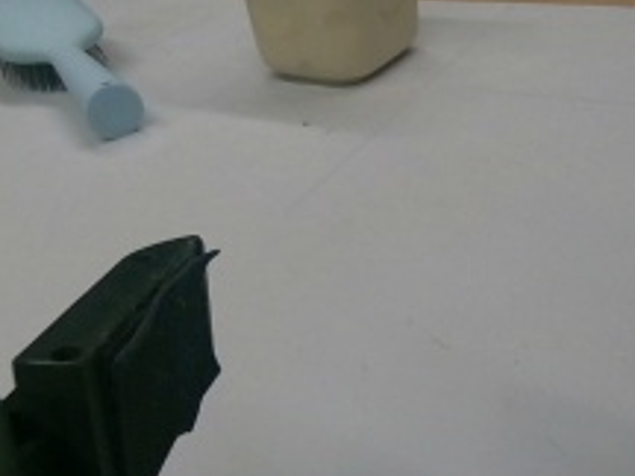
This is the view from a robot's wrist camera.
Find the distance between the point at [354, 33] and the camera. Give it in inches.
13.5 inches

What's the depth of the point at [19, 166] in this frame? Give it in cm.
35.1 centimetres

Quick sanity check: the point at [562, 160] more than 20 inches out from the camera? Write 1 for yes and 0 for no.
0

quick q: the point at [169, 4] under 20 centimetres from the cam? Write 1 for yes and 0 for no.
0

